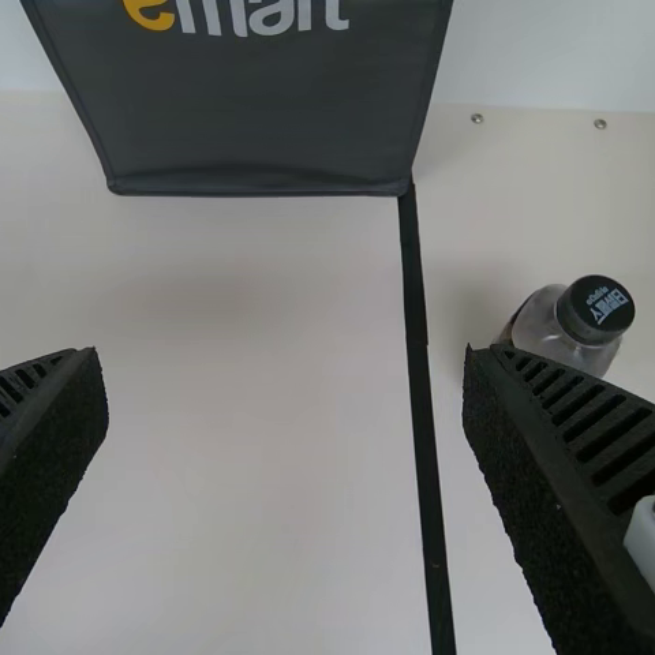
Ignore everything else; how wide is the round black cap at (597, 307)?
Answer: About 43 millimetres
What is the depth value of the round black cap at (597, 307)?
Answer: About 307 millimetres
i need the depth for the bottle at (572, 326)
Answer: About 310 millimetres
